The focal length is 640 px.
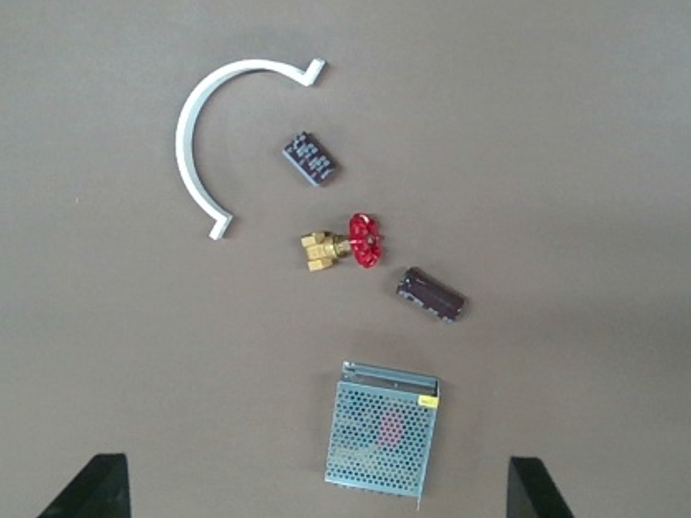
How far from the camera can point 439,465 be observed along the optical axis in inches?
26.46

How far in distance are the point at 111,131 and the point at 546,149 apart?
42.7 cm

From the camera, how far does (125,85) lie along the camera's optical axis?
2.084 ft

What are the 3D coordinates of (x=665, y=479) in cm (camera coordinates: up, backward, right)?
(-22.5, -64.6, 32.6)

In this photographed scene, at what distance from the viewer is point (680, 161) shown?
1.929ft

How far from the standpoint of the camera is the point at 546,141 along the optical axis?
0.60 meters

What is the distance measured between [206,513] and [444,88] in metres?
0.52

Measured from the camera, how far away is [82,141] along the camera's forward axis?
0.65 metres

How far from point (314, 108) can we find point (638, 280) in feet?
1.16

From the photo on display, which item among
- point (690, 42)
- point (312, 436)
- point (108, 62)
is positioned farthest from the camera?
point (312, 436)

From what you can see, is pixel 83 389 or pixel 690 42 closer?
pixel 690 42

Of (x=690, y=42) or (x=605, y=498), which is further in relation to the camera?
(x=605, y=498)

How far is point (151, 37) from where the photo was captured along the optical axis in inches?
24.53

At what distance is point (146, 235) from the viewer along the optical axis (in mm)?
662

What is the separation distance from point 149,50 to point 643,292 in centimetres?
53.5

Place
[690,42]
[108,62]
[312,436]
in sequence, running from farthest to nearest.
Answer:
[312,436] > [108,62] > [690,42]

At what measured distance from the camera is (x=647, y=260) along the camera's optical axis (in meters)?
0.61

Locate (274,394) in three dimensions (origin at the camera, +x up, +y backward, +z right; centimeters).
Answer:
(-14.3, -67.9, -7.5)

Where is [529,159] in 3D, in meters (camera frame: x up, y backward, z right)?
(0.094, -0.604, 0.174)

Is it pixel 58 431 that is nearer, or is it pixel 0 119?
pixel 0 119

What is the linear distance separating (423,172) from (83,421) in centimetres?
45.7

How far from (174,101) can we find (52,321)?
0.27 m

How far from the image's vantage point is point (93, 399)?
70.4 centimetres
